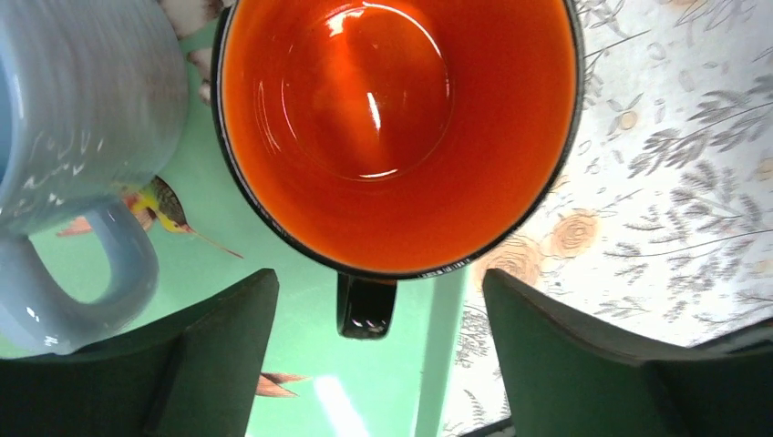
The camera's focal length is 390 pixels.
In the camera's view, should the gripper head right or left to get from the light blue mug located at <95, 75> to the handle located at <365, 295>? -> right
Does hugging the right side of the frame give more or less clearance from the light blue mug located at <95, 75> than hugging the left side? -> more
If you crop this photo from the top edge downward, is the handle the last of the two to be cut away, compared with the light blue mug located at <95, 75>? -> yes
